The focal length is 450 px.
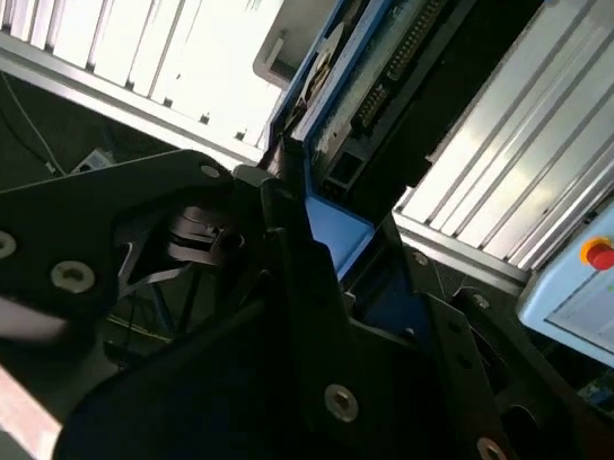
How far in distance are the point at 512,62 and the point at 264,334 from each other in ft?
1.496

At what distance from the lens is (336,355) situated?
0.072 m

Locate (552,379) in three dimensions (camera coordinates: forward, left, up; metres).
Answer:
(0.099, -0.054, -0.033)

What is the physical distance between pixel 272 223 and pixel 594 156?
517 millimetres

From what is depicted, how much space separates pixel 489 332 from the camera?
0.366 feet

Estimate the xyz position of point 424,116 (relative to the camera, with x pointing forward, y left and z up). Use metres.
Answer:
(0.112, -0.030, 0.029)

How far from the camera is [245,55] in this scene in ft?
1.406

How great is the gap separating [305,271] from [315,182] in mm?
45

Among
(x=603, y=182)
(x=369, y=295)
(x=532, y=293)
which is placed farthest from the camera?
(x=532, y=293)

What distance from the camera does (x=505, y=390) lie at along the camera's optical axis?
10.1 centimetres

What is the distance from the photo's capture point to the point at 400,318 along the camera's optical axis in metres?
0.109

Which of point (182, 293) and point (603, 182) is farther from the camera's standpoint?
point (182, 293)

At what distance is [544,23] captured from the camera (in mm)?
420

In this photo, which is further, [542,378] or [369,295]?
[369,295]

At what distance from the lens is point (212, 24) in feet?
1.355

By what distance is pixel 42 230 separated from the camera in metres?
0.070

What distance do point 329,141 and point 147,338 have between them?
5.438 ft

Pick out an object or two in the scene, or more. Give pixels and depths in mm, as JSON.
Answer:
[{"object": "control pendant", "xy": [606, 284], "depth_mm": 543}]
